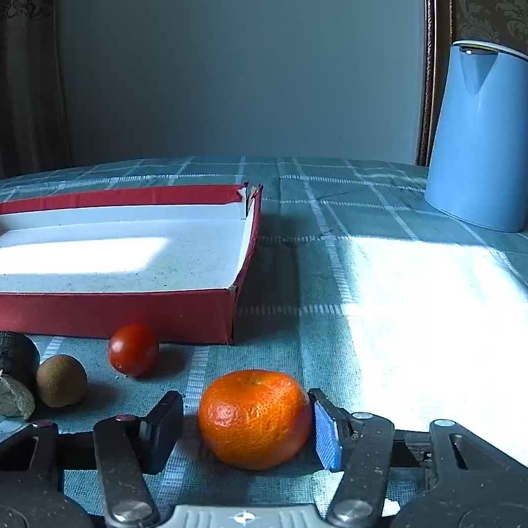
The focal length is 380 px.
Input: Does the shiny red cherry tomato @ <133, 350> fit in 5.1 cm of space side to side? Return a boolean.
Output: true
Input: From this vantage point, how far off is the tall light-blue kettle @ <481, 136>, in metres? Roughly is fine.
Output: ~0.34 m
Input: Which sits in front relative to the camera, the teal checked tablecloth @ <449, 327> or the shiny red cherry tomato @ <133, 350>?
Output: the shiny red cherry tomato
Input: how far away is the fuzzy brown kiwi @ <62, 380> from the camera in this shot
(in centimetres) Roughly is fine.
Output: ~16 cm
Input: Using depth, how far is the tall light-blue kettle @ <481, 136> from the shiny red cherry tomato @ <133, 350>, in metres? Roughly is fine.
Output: ~0.43 m
